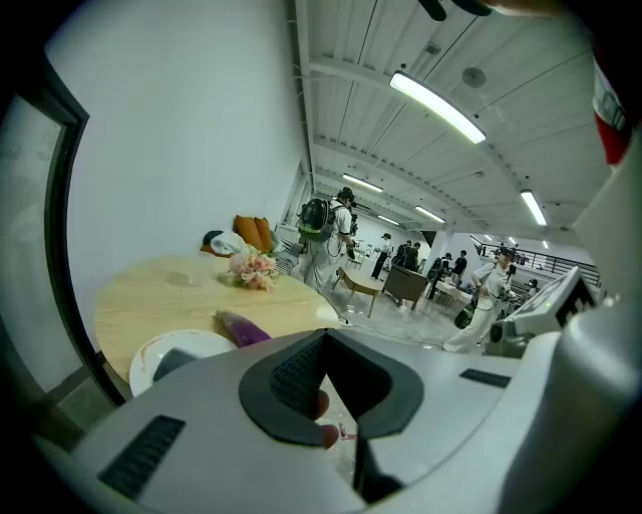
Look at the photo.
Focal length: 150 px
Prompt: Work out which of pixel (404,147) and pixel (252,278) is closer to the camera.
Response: Pixel (252,278)

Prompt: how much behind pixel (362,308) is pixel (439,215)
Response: Approx. 1.53 metres

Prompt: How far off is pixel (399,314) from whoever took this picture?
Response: Approx. 2.47 metres

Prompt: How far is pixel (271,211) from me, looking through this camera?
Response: Approx. 2.43 metres

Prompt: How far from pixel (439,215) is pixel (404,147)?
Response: Approx. 2.79 metres

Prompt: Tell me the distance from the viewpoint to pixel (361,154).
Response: Approx. 2.71 metres

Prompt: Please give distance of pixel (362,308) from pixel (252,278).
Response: Approx. 2.18 metres

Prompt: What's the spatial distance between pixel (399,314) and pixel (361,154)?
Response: Approx. 3.22 metres

